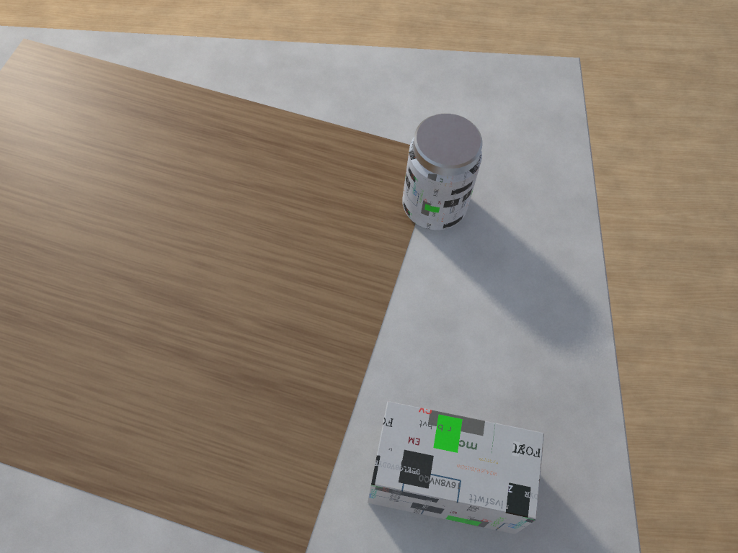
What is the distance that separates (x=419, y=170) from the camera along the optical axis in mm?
655

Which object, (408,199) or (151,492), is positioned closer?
(151,492)

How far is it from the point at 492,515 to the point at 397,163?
367 mm

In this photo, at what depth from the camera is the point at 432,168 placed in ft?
2.105

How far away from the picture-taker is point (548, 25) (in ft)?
5.918

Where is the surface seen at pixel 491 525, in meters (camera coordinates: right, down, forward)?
(0.097, 0.197, 0.587)

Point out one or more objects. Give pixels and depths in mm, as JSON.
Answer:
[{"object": "box", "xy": [458, 468], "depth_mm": 550}]

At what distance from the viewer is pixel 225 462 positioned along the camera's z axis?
618 millimetres

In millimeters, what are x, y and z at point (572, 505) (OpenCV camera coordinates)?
(168, 190, 613)

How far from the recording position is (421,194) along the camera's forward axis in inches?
26.67

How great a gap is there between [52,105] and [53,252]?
18.0cm

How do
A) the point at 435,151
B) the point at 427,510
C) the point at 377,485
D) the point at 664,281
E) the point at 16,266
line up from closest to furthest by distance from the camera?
the point at 377,485 < the point at 427,510 < the point at 435,151 < the point at 16,266 < the point at 664,281

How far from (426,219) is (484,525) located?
0.282m

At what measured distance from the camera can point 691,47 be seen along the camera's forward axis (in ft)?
5.868

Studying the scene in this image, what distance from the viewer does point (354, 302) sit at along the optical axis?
690mm

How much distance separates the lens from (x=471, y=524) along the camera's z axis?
60.1 centimetres

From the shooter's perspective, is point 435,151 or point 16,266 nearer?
point 435,151

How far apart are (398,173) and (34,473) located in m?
0.432
